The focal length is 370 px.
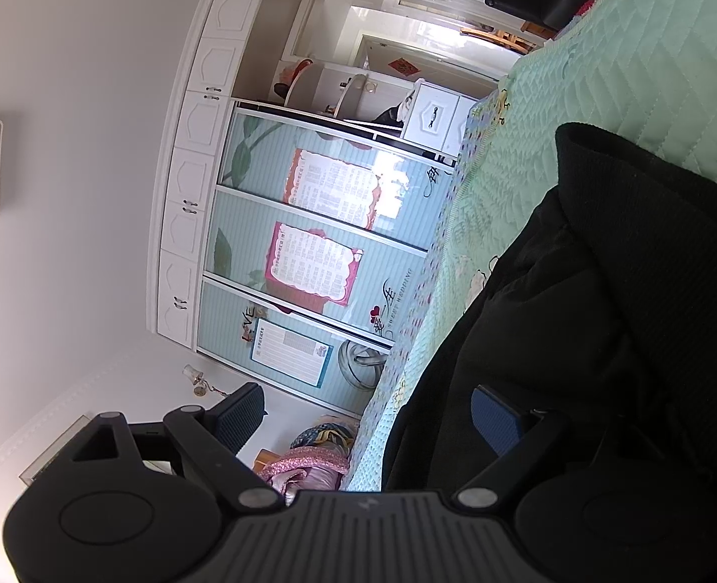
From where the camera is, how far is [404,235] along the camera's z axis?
2335mm

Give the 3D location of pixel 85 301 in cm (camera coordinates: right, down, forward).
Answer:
(-191.7, 5.7, 211.9)

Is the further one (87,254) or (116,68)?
(87,254)

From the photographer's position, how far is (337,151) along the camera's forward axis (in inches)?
88.26

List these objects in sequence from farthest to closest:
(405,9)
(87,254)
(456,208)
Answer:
(405,9) → (87,254) → (456,208)

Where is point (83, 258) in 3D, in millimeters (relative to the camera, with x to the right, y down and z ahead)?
(-1826, -230, 1991)

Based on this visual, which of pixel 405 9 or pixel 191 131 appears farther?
pixel 405 9

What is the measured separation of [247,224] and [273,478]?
1699 millimetres

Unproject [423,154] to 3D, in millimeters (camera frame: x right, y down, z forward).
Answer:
(385, -826, 2130)

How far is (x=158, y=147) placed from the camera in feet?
7.668

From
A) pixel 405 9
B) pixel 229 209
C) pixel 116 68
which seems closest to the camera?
pixel 116 68

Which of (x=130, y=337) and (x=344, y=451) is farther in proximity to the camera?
(x=130, y=337)

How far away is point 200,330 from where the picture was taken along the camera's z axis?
2943 millimetres

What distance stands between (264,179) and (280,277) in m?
0.693

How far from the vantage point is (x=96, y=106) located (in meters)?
1.593

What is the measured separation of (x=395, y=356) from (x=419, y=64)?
12.427 ft

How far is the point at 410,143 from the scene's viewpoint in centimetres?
209.1

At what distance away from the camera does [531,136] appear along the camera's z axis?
283 millimetres

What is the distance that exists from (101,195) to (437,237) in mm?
2131

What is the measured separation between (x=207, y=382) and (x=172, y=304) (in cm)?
72.3

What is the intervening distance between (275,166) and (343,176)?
471 millimetres

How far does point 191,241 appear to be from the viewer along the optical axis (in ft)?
8.655

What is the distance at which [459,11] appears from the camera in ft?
6.757
